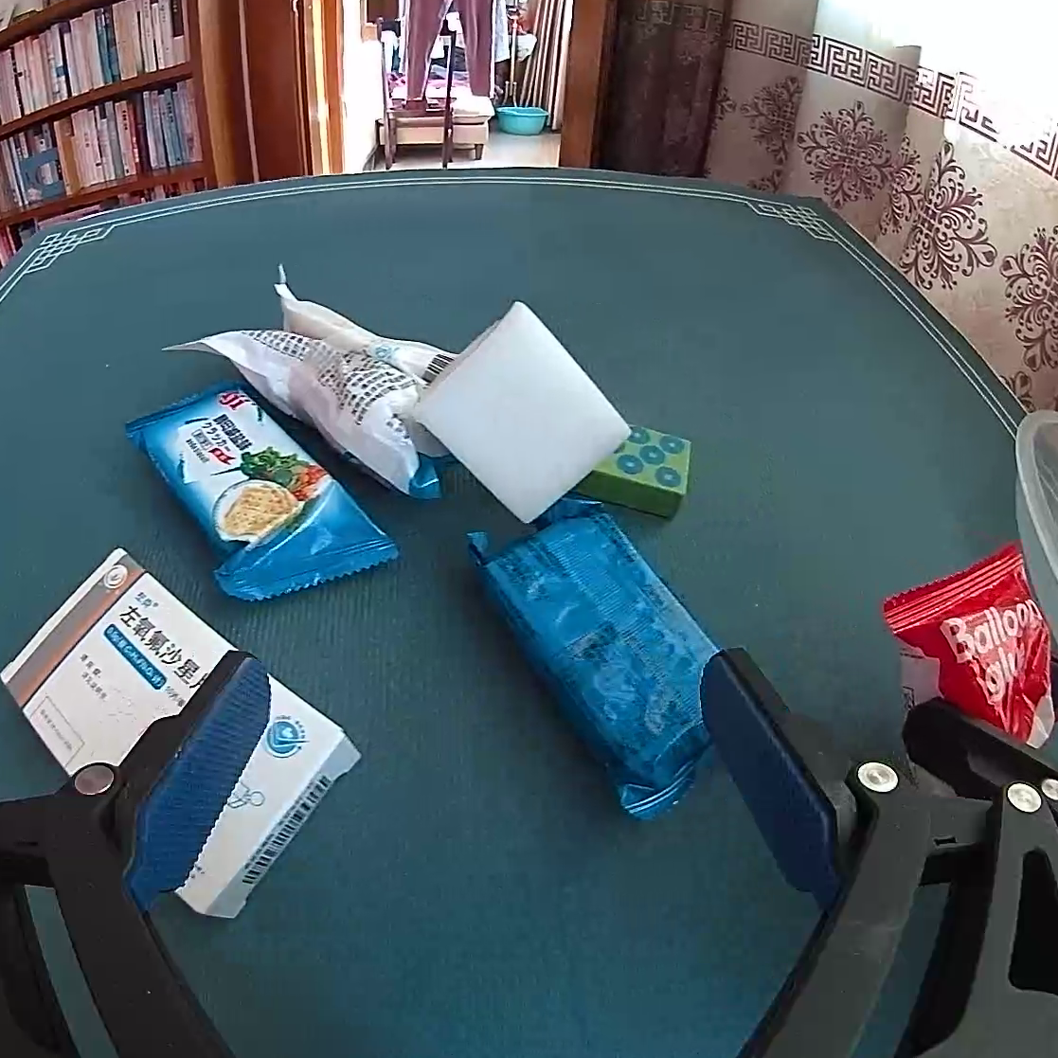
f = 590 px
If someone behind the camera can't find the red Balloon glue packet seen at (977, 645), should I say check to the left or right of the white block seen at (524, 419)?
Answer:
right
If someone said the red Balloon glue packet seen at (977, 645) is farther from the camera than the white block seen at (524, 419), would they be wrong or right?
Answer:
wrong
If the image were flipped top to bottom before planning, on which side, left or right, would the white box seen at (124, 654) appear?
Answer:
left
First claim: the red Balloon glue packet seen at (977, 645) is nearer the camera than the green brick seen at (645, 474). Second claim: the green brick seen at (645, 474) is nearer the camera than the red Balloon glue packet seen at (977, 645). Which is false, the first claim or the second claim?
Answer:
the second claim
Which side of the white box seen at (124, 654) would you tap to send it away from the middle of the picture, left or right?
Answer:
right
